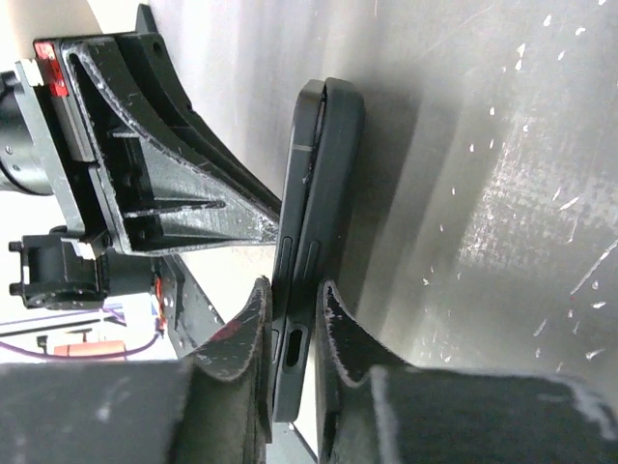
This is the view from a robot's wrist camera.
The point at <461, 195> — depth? ~131 mm.
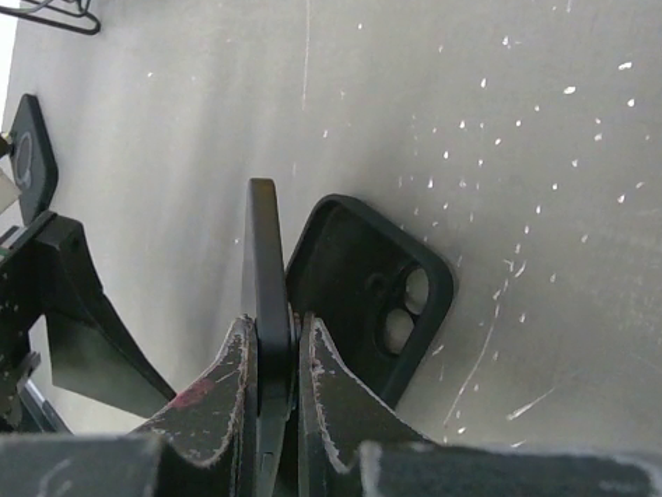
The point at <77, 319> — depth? ~249 mm.
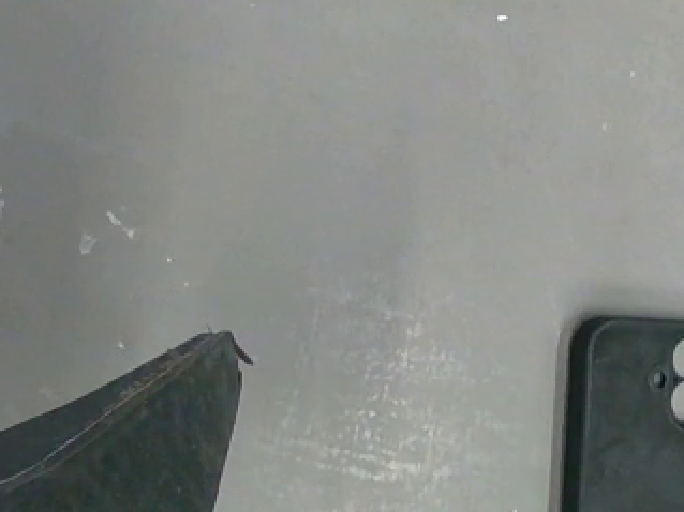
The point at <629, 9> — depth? ~329 mm.
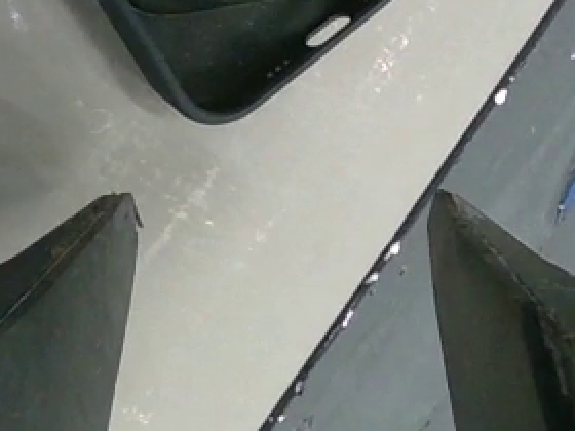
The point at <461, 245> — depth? ~121 mm.
